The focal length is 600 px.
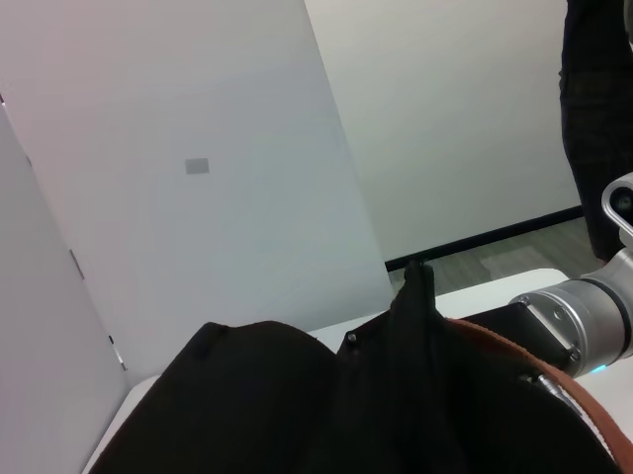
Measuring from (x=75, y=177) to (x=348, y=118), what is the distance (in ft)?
6.02

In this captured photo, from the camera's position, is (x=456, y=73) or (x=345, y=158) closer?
(x=345, y=158)

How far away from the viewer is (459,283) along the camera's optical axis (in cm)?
271.7

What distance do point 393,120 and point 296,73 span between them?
5.983 ft

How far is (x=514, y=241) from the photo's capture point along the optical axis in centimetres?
293.4

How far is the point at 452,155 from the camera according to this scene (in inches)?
103.37

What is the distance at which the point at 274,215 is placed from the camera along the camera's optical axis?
824mm

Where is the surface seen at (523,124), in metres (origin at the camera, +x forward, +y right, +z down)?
(2.585, 0.910, -0.490)

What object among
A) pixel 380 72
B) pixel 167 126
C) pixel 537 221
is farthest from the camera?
pixel 537 221

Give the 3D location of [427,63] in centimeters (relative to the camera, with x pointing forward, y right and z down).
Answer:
(244.4, 47.5, -71.2)

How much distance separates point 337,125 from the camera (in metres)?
0.80

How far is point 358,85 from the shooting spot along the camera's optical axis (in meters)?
2.46

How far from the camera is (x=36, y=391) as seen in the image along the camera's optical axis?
2.221 ft

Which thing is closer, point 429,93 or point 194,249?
point 194,249

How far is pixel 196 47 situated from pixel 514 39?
6.585 ft

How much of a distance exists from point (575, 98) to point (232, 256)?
2.318 ft

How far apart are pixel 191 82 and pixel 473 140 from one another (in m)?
2.03

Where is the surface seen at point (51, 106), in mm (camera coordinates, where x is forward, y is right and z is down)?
(770, -326, -169)

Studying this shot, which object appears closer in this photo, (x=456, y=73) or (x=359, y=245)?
(x=359, y=245)

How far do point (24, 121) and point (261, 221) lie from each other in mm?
326

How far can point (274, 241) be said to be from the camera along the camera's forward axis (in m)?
0.83

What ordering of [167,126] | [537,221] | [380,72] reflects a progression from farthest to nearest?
[537,221] > [380,72] > [167,126]

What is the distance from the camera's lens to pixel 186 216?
821 mm
